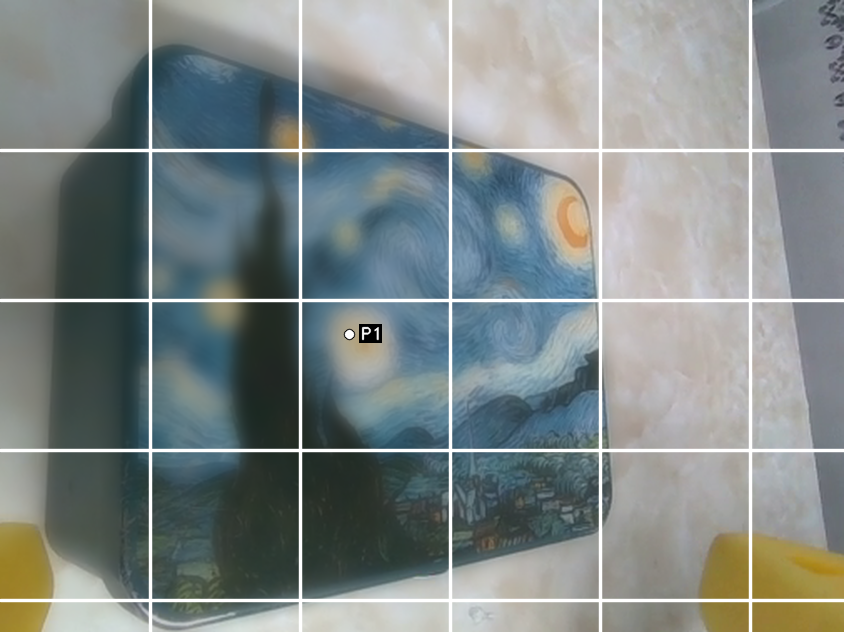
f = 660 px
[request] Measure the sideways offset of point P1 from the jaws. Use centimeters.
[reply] 0.7 left
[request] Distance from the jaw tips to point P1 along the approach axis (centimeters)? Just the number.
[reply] 8.2
